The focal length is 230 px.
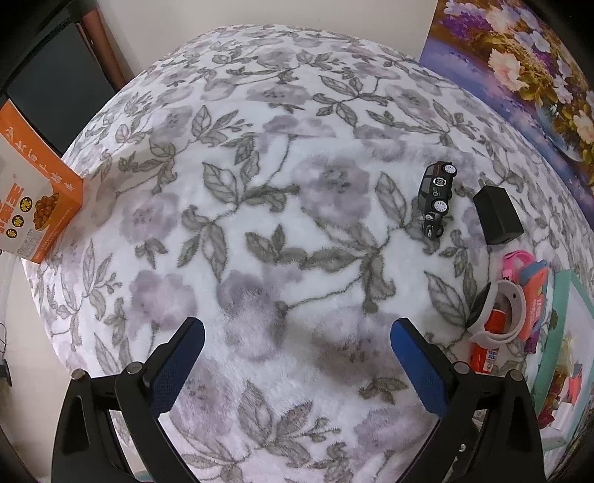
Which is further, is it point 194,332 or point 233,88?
point 233,88

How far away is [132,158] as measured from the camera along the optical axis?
7.84 inches

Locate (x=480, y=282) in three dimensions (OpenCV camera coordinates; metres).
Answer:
(0.162, 0.024, 0.152)

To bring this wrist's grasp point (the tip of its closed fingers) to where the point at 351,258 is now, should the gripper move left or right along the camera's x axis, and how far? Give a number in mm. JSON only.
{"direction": "right", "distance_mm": 40}

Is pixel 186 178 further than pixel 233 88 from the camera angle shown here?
No

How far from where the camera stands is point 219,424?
12.8 centimetres

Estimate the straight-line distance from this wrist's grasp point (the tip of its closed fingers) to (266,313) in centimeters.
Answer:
2.9

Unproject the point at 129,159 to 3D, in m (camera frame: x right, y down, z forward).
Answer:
(-0.197, -0.114, 0.199)

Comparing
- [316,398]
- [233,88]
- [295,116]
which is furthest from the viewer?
[233,88]

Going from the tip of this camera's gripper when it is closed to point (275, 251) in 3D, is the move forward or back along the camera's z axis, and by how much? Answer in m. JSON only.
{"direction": "forward", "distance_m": 0.032}

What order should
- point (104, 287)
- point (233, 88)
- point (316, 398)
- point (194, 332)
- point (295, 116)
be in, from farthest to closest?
1. point (233, 88)
2. point (295, 116)
3. point (104, 287)
4. point (316, 398)
5. point (194, 332)

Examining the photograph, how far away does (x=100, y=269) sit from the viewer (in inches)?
6.39

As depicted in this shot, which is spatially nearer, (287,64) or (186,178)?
(186,178)

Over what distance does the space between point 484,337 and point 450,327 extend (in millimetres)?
32

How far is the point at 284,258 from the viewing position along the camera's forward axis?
161 millimetres

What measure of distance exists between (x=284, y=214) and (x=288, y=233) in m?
0.016

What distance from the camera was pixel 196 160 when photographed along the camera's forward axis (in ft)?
0.623

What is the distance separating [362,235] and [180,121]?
0.239 meters

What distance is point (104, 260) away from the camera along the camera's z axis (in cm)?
16.5

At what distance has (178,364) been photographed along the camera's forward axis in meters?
0.079

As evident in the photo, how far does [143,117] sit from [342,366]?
14.62 inches

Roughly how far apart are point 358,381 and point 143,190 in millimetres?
252

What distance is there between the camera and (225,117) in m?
0.205

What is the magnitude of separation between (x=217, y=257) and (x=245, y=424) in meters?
0.127

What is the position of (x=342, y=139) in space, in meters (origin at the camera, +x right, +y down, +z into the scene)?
(0.042, -0.105, 0.184)

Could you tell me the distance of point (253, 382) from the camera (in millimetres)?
138

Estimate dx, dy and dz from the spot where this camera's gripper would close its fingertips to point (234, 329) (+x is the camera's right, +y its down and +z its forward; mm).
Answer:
(-42, 16, 18)
